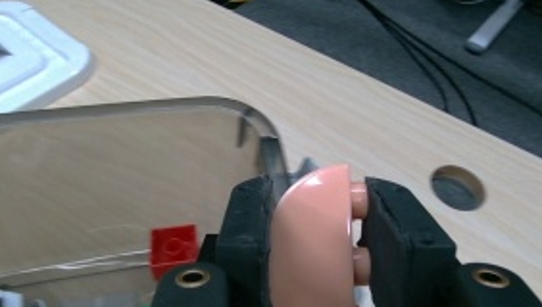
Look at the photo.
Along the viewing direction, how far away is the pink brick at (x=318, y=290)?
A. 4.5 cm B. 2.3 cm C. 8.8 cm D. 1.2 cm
C. 8.8 cm
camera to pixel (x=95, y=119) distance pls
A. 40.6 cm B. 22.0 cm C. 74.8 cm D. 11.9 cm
B. 22.0 cm
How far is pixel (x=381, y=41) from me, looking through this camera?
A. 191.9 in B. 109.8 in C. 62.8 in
C. 62.8 in
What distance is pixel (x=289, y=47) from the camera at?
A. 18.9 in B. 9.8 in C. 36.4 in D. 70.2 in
A. 18.9 in
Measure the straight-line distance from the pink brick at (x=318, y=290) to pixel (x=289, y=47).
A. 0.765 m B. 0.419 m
B. 0.419 m
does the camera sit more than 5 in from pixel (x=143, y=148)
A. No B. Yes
B. Yes
